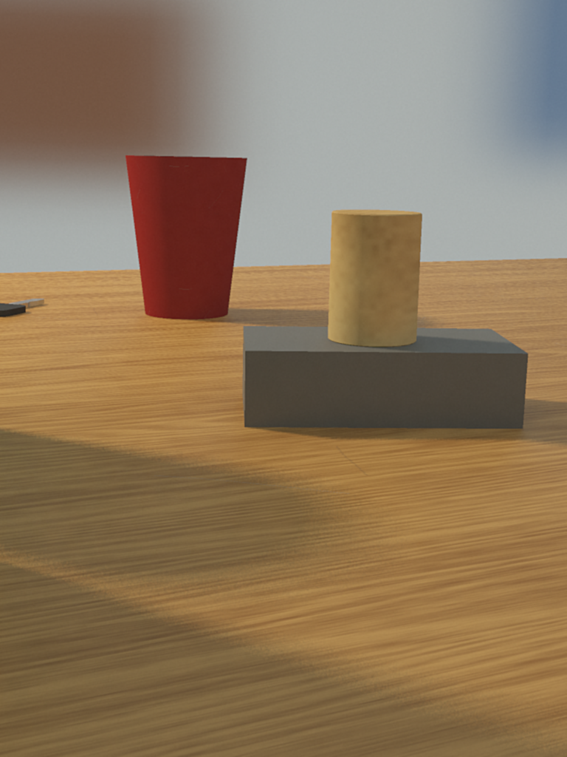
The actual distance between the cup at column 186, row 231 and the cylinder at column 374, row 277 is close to 0.22 meters.
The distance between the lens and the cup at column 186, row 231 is 0.54 meters.
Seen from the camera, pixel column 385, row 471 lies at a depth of 0.29 meters.
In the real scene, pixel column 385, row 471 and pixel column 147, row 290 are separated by 0.29 meters, point to point.
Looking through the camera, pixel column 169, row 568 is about 0.22 meters away.
